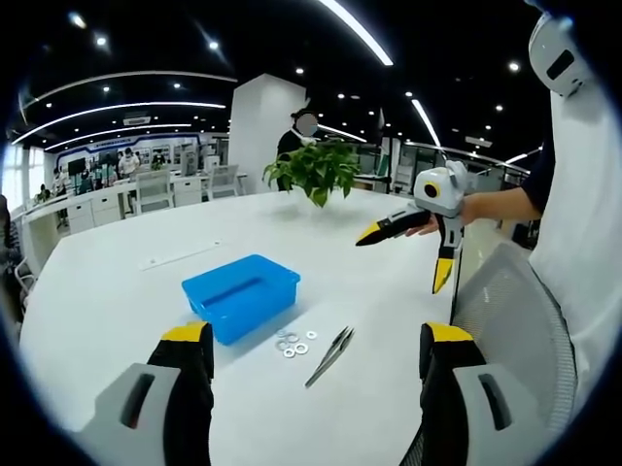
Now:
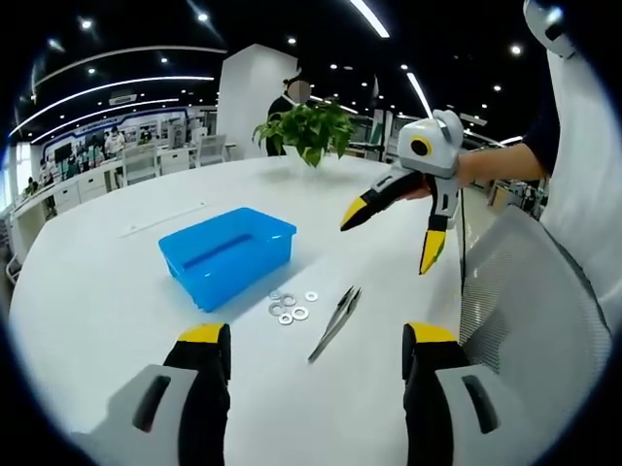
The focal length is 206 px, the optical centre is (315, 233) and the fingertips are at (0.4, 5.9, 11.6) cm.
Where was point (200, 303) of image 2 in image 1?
[219, 338]
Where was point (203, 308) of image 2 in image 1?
[222, 342]
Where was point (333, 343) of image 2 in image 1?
[329, 372]
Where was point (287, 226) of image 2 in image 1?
[292, 275]
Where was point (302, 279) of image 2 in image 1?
[304, 320]
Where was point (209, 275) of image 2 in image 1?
[228, 318]
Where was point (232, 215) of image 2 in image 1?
[245, 261]
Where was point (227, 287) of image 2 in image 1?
[242, 327]
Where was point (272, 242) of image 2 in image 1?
[279, 287]
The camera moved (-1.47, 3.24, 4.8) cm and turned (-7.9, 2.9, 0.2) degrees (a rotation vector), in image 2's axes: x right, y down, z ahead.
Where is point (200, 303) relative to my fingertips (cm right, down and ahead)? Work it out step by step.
Match in image 1: (219, 338)
Lens distortion: too large to triangulate
Depth ≈ 18.2 cm
Right of the camera ≈ -12.0 cm
Down from the camera ≈ 7.3 cm
Offset = (right, down, depth) − fingertips = (-12.0, 7.3, 18.2) − (0.4, 5.9, 11.6) = (-12.4, 1.4, 6.6) cm
Between the fingers? no
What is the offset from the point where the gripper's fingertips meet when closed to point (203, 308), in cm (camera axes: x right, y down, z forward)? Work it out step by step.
Match in image 1: (222, 342)
Lens distortion: too large to triangulate
Depth ≈ 18.6 cm
Right of the camera ≈ -12.0 cm
Down from the camera ≈ 8.0 cm
Offset = (right, down, depth) − fingertips = (-12.0, 8.0, 18.6) − (0.4, 5.9, 11.6) = (-12.4, 2.1, 7.0) cm
Between the fingers? no
